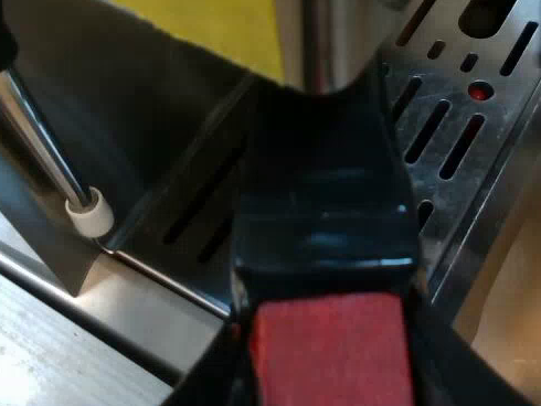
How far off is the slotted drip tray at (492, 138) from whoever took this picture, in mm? 272 millimeters
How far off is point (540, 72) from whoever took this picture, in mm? 288 millimeters
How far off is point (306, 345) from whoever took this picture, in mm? 85 millimeters
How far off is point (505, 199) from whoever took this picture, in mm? 261 millimeters
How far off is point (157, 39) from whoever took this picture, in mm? 227 millimeters
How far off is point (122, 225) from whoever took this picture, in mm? 257 millimeters
